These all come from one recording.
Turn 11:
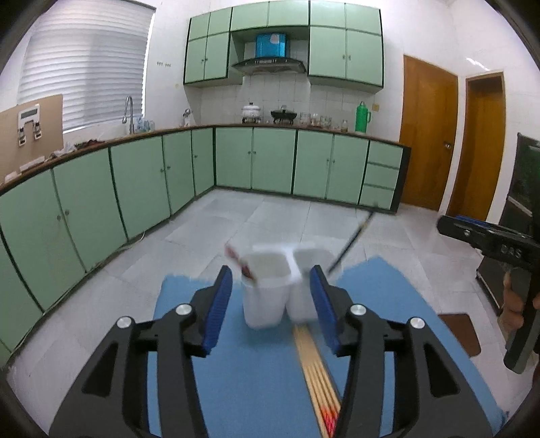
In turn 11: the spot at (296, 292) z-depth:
0.29 m
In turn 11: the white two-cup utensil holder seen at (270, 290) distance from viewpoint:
0.26 m
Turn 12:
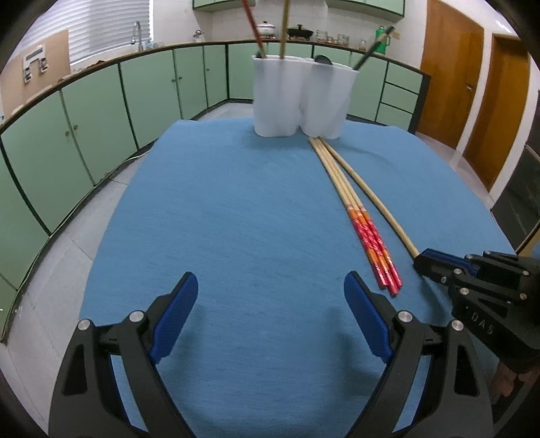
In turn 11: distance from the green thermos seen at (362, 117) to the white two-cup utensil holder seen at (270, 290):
2.05 m
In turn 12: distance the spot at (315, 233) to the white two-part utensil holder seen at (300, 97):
0.20 m
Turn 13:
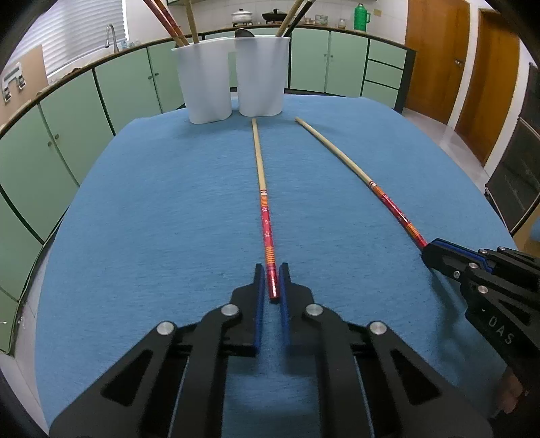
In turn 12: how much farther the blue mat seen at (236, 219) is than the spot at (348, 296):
0.07 m
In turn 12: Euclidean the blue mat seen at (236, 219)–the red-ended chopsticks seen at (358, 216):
0.11 m
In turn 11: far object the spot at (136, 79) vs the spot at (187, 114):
the spot at (187, 114)
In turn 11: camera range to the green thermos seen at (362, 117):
1.73 m
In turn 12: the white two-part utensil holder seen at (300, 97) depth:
0.25 m
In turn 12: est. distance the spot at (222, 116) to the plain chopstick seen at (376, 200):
1.92 m
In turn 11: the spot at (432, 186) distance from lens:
2.18 m
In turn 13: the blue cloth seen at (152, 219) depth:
0.15 m
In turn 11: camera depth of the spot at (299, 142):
1.96 m
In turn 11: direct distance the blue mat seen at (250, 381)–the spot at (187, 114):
2.70 m
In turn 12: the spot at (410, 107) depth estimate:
1.48 m
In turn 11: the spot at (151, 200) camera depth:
1.40 m
